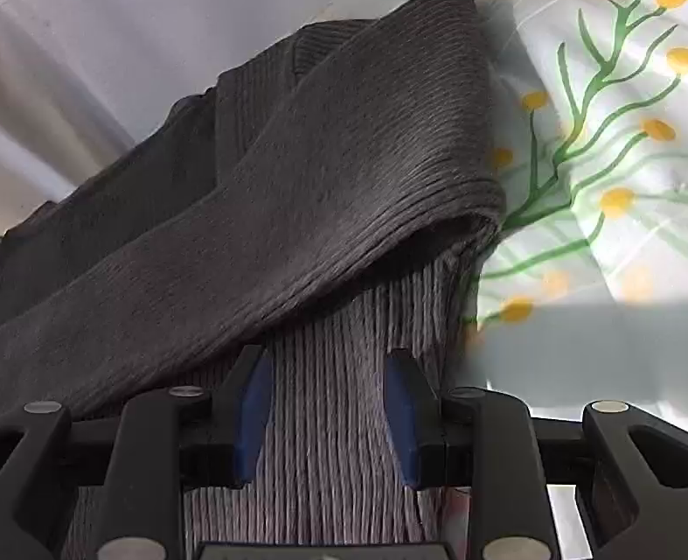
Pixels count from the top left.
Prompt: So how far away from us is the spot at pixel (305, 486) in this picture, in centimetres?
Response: The spot at pixel (305, 486) sits 18.5 centimetres from the camera.

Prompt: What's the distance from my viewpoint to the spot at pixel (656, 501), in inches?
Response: The depth of the spot at pixel (656, 501) is 2.6 inches.

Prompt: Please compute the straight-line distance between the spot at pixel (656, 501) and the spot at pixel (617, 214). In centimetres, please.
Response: The 3D distance between the spot at pixel (656, 501) and the spot at pixel (617, 214) comes to 12.8 centimetres.

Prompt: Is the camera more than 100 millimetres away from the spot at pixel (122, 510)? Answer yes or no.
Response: No

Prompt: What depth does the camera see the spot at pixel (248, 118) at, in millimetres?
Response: The camera sees the spot at pixel (248, 118) at a depth of 315 millimetres.

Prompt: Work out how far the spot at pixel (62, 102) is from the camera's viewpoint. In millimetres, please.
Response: Seen from the camera, the spot at pixel (62, 102) lies at a depth of 421 millimetres.

